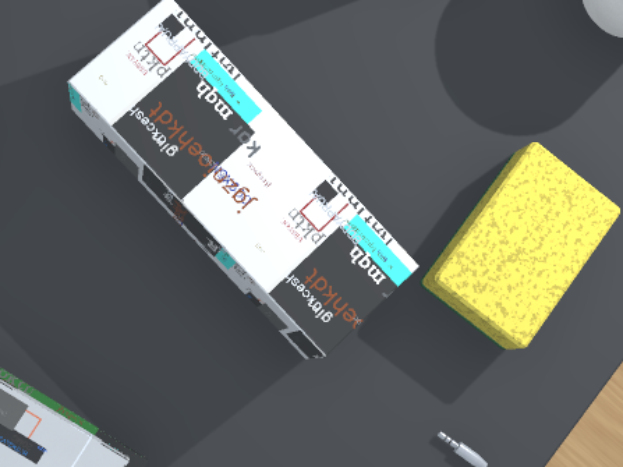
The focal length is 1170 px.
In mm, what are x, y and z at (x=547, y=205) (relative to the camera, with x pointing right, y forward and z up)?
(138, 685, 16)

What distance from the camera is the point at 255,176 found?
626 millimetres

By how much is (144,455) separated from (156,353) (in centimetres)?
5.9

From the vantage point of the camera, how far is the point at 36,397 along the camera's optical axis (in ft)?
2.103

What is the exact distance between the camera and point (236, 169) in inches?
24.60

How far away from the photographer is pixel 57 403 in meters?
0.660

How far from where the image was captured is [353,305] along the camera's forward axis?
627 millimetres

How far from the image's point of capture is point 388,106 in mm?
714

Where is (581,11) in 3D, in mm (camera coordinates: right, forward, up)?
(171, 743, 140)

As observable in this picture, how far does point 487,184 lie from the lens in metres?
0.719

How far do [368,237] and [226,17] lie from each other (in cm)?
17.1

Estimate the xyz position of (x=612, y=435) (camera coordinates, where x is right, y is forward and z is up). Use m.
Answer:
(0.387, 1.491, -0.259)

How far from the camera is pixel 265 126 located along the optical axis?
24.82 inches

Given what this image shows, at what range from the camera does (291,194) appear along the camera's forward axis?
0.628 m
